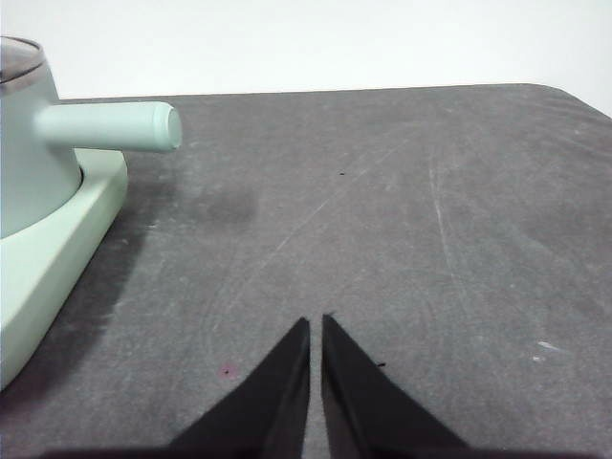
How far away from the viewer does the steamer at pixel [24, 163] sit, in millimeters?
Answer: 263
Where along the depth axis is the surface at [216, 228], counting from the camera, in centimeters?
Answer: 37.1
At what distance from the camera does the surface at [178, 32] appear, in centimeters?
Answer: 63.4
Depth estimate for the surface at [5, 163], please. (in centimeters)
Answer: 25.3
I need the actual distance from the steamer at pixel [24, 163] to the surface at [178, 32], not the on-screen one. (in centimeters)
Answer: 44.6
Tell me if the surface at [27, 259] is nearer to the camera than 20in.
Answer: Yes
